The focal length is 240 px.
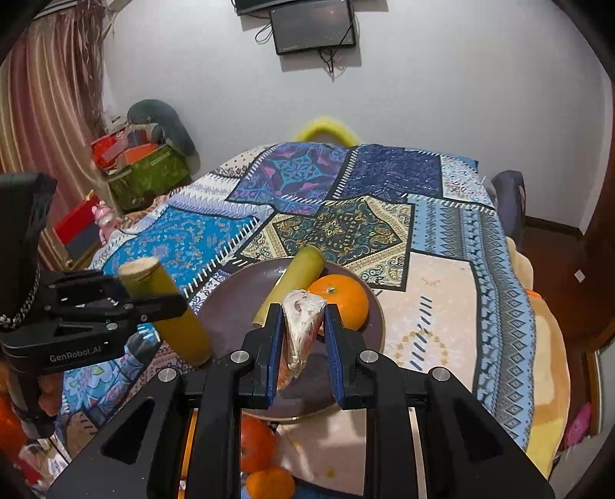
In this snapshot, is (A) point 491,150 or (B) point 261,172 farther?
(A) point 491,150

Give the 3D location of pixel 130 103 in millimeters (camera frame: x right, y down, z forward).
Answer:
(-1321, -1182, 1208)

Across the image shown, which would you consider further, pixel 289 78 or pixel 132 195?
pixel 132 195

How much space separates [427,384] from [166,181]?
165.8 centimetres

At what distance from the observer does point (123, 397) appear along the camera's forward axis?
0.182 metres

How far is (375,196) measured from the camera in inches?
15.24

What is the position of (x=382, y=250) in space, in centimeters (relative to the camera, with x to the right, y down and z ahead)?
(11.1, -0.5, 31.2)

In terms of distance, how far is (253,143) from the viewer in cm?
131.5

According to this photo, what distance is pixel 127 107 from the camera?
1.237 meters

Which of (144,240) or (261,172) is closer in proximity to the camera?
(144,240)

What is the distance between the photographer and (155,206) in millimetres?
926

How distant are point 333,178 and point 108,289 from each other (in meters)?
0.442

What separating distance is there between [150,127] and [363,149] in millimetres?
1409

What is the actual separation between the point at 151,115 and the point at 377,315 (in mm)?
1662

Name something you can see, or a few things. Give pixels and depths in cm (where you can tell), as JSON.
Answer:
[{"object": "orange", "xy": [340, 299]}, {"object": "bed", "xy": [441, 307], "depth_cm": 22.3}, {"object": "plate", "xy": [215, 303], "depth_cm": 25.9}]

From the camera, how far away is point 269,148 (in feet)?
1.811

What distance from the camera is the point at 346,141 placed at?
3.802 ft

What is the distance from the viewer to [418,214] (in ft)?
1.141
